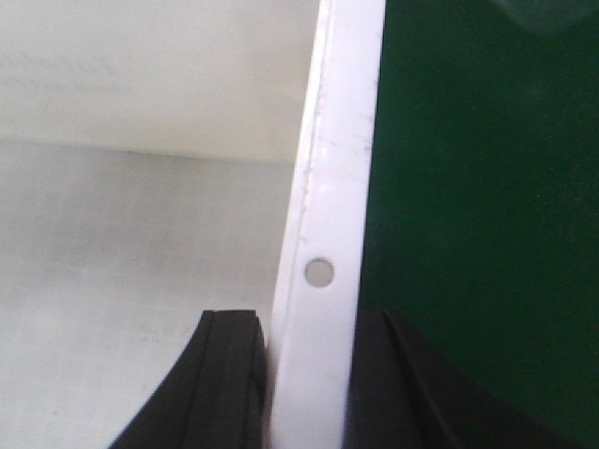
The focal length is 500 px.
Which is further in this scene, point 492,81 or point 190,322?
point 492,81

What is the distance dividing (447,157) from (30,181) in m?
0.312

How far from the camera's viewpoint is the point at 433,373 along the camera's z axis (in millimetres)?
85

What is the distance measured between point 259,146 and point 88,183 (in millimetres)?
122

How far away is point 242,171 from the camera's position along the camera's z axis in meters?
0.355

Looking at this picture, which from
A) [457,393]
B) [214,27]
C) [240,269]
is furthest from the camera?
[240,269]

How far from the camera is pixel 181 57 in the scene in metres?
0.234

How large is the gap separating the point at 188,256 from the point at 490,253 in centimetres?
21.8

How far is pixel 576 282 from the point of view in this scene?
36.4 centimetres

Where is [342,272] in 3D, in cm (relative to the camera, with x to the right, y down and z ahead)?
(1.0, 1.1, 11.2)

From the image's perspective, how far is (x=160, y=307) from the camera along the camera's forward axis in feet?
1.024

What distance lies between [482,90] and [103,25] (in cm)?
31.4

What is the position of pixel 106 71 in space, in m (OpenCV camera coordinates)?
(-0.109, -0.086, 0.285)

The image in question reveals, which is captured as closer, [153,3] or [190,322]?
[153,3]

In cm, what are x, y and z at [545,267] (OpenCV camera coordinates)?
(17.8, 3.1, 37.0)

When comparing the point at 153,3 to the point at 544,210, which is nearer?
the point at 153,3

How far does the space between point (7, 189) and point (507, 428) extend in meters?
0.373

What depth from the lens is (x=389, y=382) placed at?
89 mm

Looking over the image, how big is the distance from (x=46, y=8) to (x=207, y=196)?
15.5 cm

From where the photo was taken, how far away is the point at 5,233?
1.113 feet

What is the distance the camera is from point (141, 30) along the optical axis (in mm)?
224

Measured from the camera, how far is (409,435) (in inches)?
3.16

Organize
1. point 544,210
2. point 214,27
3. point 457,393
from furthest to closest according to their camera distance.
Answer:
point 544,210 > point 214,27 > point 457,393
